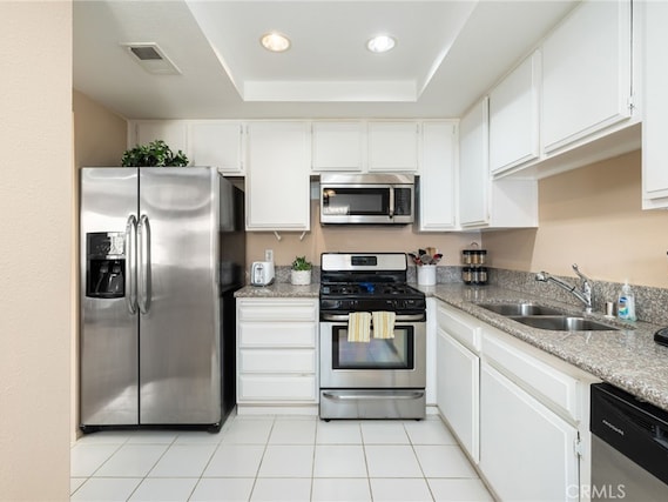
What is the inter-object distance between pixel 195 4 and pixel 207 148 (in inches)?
50.6

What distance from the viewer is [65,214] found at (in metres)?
1.03

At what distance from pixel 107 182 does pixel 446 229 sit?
8.47 ft

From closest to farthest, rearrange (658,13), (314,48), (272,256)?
(658,13)
(314,48)
(272,256)

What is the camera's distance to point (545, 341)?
1233 millimetres

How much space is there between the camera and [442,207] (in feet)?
9.54

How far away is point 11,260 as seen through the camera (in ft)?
2.77

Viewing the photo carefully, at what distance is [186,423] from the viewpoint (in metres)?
2.26

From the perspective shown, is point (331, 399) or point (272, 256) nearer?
point (331, 399)

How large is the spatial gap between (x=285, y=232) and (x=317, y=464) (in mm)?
1836

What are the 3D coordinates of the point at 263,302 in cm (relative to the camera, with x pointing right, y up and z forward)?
(-52, -38, 251)

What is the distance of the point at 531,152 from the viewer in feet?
5.98

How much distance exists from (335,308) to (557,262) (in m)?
1.47

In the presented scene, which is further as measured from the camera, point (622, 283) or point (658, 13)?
point (622, 283)

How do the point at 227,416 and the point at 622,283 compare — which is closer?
the point at 622,283

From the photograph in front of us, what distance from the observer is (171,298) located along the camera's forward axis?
2.23 m

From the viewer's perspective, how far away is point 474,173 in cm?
256

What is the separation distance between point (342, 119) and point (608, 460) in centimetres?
261

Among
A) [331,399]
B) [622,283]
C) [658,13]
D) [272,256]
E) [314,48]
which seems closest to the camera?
[658,13]

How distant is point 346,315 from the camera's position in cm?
245

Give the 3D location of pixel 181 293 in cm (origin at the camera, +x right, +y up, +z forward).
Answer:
(-101, -28, 224)

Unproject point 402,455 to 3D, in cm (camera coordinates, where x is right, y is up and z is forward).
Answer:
(41, -124, 206)

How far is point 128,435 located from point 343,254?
2.05m
